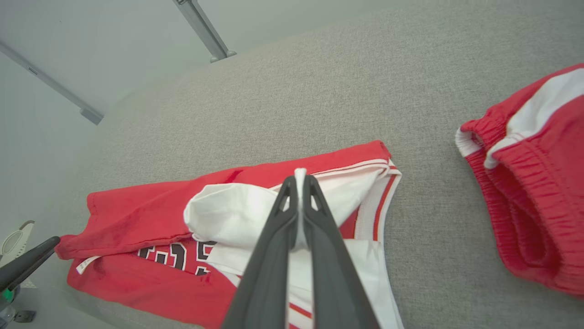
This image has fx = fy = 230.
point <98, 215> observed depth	0.299 m
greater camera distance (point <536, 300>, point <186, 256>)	Point <186, 256>
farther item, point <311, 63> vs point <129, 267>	Point <311, 63>
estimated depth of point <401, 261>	0.159 m
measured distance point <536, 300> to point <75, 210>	0.574 m
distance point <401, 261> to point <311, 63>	0.260 m
